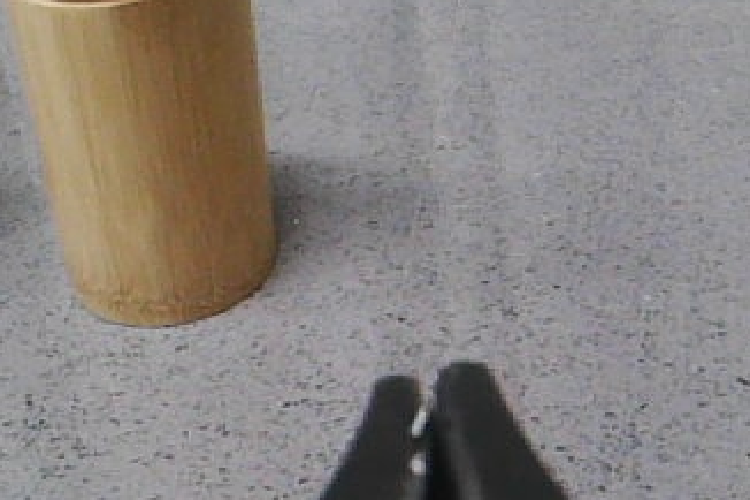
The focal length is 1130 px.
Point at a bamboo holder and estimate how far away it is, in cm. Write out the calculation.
Location: (127, 10)
Opposite edges: (36, 135), (260, 106)
Size in pixels = √((260 − 36)² + (135 − 106)²) = 226 px
Actual size ≈ 7.5 cm
Distance from the camera = focal length × actual size / size in pixels = 1130 × 7.5 / 226 = 37.5 cm
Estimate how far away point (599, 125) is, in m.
0.54
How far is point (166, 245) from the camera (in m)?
0.40
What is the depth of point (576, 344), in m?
0.40
